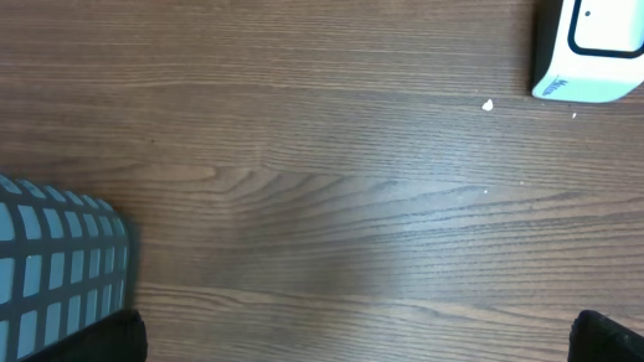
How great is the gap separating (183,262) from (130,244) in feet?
0.191

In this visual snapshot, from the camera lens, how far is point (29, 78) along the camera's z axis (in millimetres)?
458

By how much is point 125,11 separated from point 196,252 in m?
0.271

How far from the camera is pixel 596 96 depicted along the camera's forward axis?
373 mm

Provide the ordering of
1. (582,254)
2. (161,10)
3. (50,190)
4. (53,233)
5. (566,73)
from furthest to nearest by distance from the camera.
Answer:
(161,10) > (582,254) > (566,73) > (50,190) > (53,233)

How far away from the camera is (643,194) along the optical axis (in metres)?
0.382

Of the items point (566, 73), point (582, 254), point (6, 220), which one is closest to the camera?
point (6, 220)

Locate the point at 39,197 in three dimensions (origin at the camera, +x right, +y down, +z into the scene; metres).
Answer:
(-0.189, 0.011, 0.282)

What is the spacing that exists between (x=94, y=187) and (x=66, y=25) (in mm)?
181

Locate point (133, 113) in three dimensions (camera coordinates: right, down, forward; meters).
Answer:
(-0.198, -0.071, 0.442)

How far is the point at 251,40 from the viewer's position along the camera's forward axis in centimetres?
43.7

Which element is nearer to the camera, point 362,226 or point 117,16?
point 362,226

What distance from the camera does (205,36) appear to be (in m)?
0.442

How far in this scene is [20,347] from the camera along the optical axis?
0.250 meters

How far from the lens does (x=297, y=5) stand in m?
0.436

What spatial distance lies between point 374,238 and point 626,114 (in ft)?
0.950

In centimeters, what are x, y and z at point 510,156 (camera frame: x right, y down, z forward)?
(19.3, -2.5, 39.9)

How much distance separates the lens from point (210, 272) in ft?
1.374

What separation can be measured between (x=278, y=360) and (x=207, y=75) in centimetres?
30.4

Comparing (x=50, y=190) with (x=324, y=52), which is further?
(x=324, y=52)

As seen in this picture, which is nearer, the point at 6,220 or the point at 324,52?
the point at 6,220

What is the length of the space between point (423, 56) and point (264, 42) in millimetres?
168

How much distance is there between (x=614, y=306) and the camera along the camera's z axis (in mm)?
375
